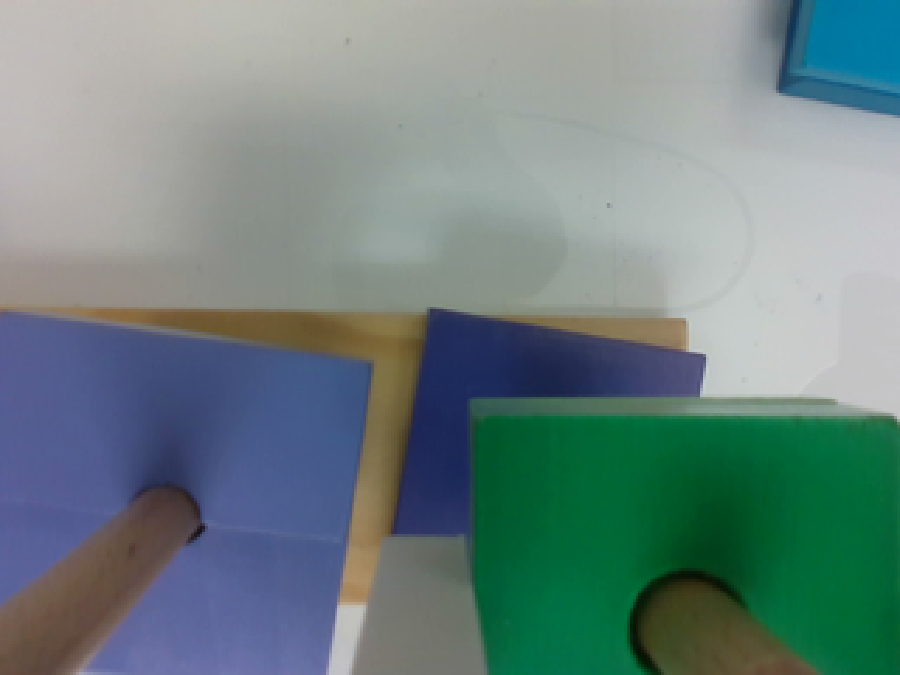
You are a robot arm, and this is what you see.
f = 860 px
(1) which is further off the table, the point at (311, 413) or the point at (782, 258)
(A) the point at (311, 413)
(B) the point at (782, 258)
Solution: (A) the point at (311, 413)
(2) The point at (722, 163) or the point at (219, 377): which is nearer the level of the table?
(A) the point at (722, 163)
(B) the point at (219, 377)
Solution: (A) the point at (722, 163)
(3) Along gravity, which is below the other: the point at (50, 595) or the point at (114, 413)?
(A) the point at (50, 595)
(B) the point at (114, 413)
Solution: (B) the point at (114, 413)
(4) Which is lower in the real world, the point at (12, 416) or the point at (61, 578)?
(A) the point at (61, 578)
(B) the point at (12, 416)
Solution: (B) the point at (12, 416)
